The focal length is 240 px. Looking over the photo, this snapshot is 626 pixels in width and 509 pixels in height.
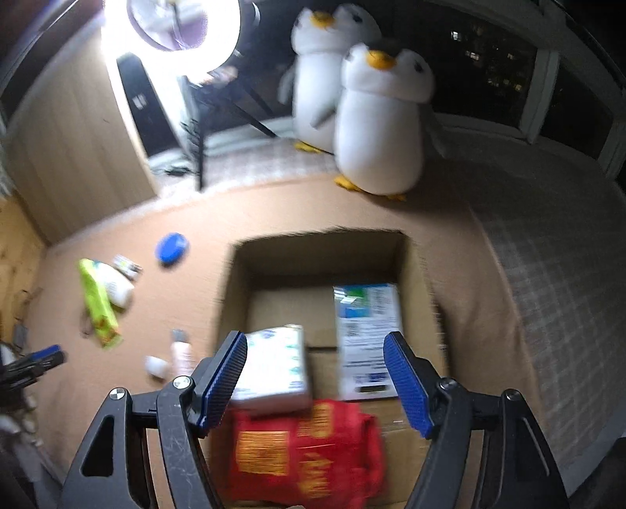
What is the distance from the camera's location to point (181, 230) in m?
0.339

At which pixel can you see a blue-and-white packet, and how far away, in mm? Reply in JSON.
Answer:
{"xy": [368, 333], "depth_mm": 214}

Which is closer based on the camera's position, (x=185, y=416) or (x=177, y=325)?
(x=185, y=416)

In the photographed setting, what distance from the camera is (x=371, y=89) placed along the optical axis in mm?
199

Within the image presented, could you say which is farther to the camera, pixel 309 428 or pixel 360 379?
pixel 360 379

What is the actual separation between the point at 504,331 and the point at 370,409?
17.6 centimetres

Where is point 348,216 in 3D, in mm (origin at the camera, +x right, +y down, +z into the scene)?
(45, -73, 311)

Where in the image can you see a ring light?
[177,27]

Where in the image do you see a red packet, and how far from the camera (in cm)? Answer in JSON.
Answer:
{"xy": [309, 451], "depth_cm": 13.7}

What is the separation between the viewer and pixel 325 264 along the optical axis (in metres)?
0.251

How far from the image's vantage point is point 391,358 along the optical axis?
10.2 centimetres

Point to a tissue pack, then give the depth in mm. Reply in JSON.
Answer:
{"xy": [274, 364], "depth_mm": 175}

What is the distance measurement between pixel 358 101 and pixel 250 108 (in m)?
0.312

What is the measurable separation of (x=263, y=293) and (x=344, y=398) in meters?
0.138

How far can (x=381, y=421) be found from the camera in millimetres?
183

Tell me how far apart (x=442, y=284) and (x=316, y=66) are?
0.349 m

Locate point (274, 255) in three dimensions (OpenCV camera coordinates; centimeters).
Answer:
(-4.1, -1.6, 24.2)

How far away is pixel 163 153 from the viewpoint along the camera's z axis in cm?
46.6

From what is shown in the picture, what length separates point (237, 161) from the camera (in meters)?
0.420

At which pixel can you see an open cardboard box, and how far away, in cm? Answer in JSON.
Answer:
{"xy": [238, 281], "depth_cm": 22.6}

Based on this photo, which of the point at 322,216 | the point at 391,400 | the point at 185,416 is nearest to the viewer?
the point at 185,416

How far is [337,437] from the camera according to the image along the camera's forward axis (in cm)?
14.8
